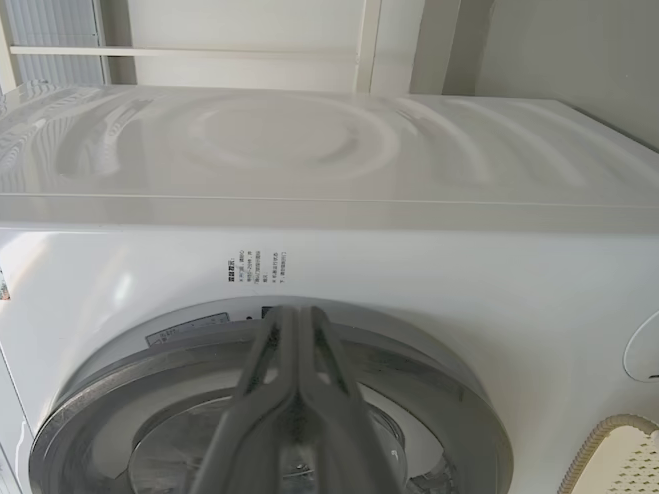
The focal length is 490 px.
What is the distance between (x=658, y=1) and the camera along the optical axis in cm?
56.2

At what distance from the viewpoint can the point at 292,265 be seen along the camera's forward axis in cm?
37.0

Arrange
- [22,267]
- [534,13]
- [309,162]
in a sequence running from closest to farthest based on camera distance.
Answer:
[22,267] → [309,162] → [534,13]

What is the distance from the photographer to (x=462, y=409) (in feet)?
1.30

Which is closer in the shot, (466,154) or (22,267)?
(22,267)

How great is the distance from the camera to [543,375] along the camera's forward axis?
45.5cm

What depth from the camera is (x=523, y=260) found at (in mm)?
387

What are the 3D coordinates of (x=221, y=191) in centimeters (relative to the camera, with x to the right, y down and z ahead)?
(-8.6, -4.4, 38.7)

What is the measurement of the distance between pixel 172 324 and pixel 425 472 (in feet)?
0.90

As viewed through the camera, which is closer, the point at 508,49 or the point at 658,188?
the point at 658,188

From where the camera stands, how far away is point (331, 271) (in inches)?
14.82

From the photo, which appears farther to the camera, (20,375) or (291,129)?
(291,129)

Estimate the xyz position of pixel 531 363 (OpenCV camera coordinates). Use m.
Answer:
(0.177, 0.103, 0.447)

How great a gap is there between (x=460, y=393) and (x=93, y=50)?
0.96 meters

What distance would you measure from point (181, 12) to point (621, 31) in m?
0.77

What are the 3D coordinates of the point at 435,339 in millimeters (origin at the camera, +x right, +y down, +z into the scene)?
(84, 74, 400)

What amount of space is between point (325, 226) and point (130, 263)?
0.491ft

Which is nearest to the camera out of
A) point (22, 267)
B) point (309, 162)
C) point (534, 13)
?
point (22, 267)

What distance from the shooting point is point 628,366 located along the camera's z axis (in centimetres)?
45.7

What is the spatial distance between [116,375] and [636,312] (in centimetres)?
42.0

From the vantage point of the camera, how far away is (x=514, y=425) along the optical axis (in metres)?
0.49

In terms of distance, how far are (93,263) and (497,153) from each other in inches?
15.25

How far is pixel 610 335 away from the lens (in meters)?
0.44
